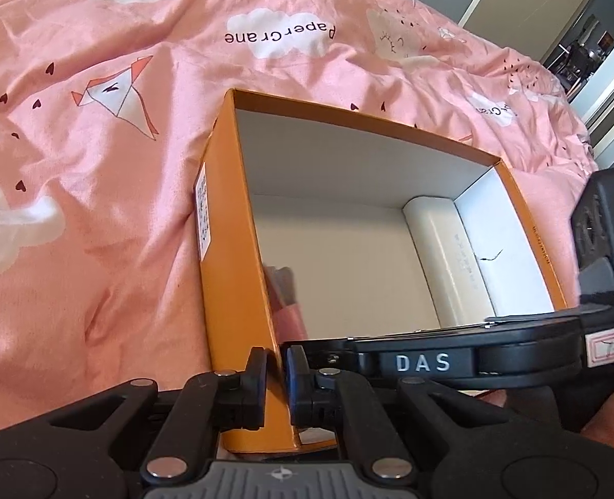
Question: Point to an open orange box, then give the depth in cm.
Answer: [227, 240], 22.1 cm

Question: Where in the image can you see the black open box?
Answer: not visible

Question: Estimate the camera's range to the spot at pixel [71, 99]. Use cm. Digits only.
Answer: 30.7

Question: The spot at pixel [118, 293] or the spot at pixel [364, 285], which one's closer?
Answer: spot at pixel [118, 293]

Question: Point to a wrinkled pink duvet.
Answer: [48, 229]

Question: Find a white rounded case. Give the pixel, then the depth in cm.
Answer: [439, 250], 37.8 cm

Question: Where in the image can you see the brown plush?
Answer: no brown plush visible

